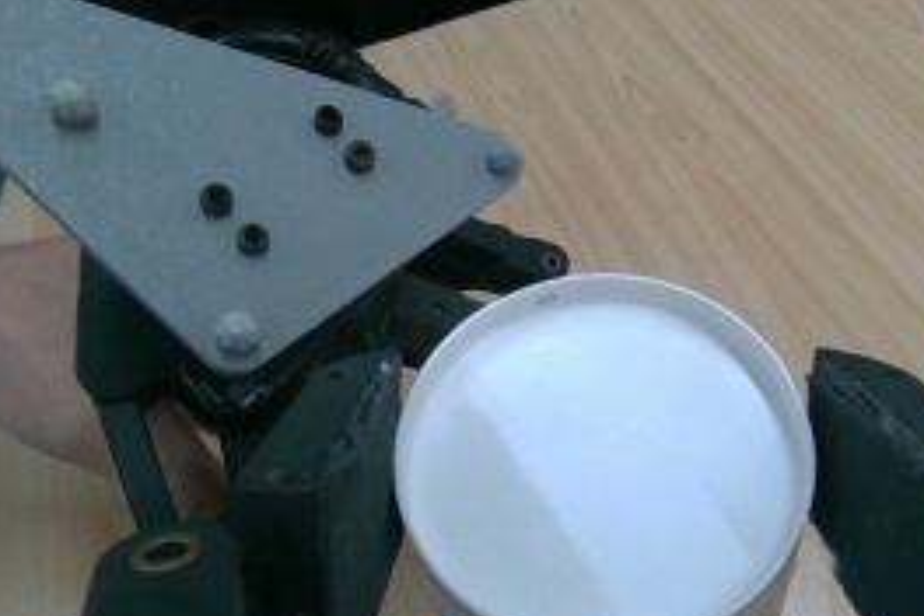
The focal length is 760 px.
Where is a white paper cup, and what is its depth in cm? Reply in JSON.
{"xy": [603, 446], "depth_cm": 9.0}
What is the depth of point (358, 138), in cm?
12.2
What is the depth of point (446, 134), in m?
0.126
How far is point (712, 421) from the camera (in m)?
0.091
